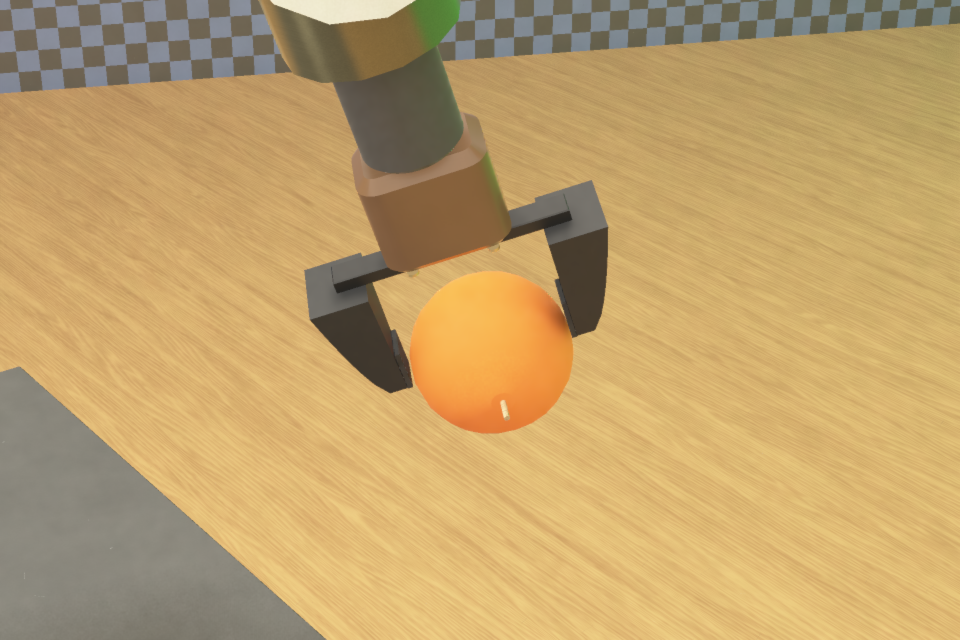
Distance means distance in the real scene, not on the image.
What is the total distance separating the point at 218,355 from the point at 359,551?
62.6 centimetres

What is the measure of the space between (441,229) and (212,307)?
2318 millimetres

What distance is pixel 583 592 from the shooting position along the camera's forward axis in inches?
86.20

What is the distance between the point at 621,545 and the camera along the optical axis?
2.287 meters

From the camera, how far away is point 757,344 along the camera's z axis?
2.822 metres

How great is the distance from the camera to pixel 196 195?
339.8cm

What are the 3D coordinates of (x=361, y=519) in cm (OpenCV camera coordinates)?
(-16.4, 27.6, 234.1)

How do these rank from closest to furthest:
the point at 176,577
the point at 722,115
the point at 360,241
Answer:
the point at 176,577
the point at 360,241
the point at 722,115

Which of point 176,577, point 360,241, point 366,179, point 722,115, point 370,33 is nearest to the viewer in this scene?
point 370,33

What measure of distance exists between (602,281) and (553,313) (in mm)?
32

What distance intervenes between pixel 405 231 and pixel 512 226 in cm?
4.8

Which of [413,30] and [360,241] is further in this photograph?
[360,241]

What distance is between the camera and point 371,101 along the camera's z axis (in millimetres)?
623

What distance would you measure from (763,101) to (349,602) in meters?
2.132

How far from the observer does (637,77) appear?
13.399 ft

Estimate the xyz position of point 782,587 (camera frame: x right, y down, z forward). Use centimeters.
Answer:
(39.4, 34.8, 220.1)

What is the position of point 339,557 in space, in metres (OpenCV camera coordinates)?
(-0.188, 0.317, 2.258)

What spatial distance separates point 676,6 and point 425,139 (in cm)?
375.3

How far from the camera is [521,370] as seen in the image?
0.709 m

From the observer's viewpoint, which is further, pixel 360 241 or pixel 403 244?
pixel 360 241

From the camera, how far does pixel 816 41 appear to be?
4.354 meters

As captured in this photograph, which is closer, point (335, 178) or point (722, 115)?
point (335, 178)

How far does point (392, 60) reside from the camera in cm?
59.7
